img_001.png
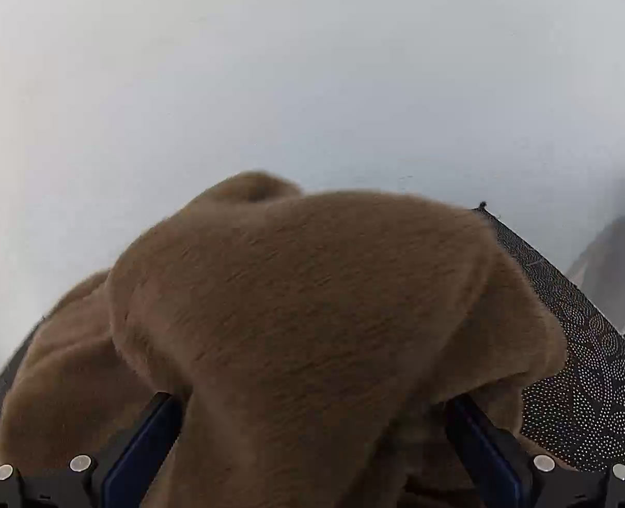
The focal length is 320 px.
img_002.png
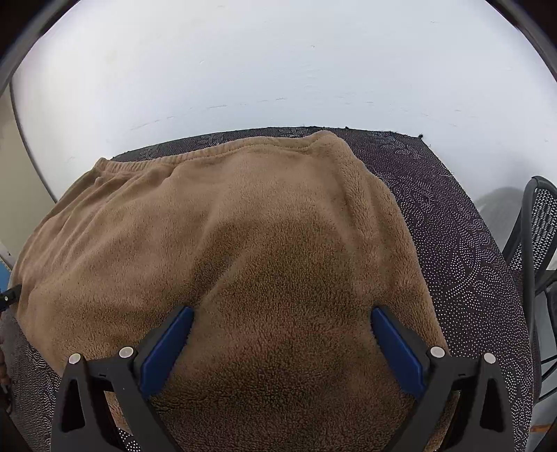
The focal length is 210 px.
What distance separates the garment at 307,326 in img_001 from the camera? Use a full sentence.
In camera coordinates, the garment at 307,326 in img_001 has a depth of 7.6 cm.
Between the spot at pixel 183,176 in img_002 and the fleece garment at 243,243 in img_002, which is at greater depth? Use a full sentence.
Of the spot at pixel 183,176 in img_002 and the fleece garment at 243,243 in img_002, the one farther from the camera is the spot at pixel 183,176 in img_002.
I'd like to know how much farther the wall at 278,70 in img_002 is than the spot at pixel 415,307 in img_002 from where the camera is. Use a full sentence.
The depth of the wall at 278,70 in img_002 minus the depth of the spot at pixel 415,307 in img_002 comes out to 21.7 cm.
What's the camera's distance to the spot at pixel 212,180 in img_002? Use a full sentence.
Measured from the camera, the spot at pixel 212,180 in img_002 is 18.6 cm away.
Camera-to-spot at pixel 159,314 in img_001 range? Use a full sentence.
Looking through the camera, the spot at pixel 159,314 in img_001 is about 8.9 cm away.
